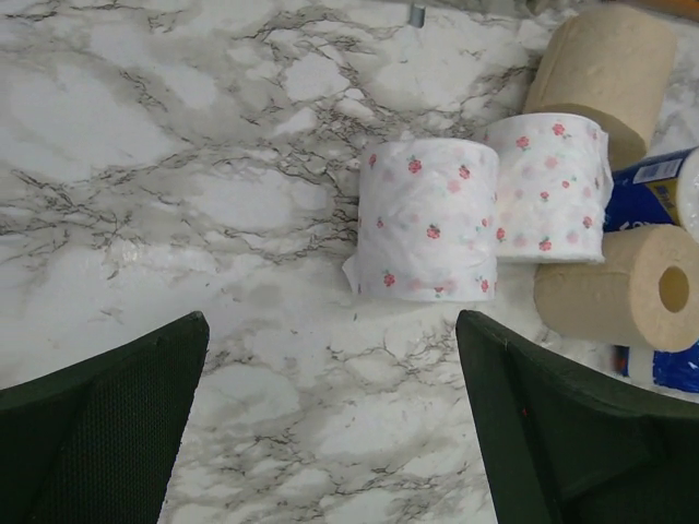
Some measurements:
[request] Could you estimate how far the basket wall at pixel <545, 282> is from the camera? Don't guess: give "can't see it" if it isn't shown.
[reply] can't see it
[request] Locate a pink-dotted roll and estimate the distance from the camera (mm). Don't guess: give "can't see it" if it isn't shown.
[reply] <428, 218>, 295 mm
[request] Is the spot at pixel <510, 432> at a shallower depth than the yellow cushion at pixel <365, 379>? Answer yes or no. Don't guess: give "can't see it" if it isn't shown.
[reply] can't see it
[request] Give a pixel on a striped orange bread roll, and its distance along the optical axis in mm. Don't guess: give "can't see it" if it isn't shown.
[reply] can't see it
[request] Please tell me the depth of the spot at pixel <594, 320> as seen from the camera.
[reply] About 392 mm
